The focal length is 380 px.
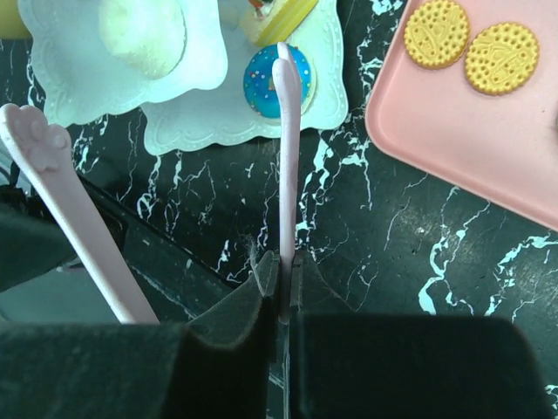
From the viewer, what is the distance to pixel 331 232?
0.363 m

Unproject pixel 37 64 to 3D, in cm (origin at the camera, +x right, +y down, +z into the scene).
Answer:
(-19.3, -11.7, 31.8)

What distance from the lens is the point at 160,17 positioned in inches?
9.20

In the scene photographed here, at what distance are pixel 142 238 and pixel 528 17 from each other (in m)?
0.471

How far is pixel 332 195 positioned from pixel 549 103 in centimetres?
18.6

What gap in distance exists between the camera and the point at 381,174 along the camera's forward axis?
1.078 ft

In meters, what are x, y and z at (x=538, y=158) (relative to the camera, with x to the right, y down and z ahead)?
(0.190, -0.038, 0.262)

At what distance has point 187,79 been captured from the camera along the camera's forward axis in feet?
0.801

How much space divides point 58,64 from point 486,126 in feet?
1.109

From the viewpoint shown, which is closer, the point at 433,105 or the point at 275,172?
the point at 433,105

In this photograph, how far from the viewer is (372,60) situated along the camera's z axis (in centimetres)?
31.7

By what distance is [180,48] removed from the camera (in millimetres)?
245

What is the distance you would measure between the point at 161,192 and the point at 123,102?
0.207 meters

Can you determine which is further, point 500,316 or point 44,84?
point 44,84

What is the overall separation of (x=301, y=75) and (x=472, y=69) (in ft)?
0.444

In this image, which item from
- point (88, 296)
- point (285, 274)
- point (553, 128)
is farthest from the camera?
point (88, 296)

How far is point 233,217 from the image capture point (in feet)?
1.388

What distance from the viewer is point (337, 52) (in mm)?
310

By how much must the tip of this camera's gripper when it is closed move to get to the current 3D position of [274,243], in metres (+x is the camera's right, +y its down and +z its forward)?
(-0.008, 0.017, 0.252)

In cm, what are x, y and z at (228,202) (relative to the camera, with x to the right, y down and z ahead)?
(-5.4, -0.7, 42.2)

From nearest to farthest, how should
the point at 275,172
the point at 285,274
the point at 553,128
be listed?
1. the point at 285,274
2. the point at 553,128
3. the point at 275,172

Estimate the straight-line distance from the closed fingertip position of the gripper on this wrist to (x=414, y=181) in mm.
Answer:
204

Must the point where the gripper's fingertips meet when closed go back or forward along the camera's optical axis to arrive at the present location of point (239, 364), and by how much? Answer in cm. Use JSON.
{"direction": "back", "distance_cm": 10.0}

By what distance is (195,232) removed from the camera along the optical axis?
456mm

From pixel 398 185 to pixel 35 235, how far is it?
260 millimetres

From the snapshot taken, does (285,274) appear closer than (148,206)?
Yes

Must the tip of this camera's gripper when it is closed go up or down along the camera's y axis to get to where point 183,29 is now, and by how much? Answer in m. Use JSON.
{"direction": "up", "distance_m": 0.132}
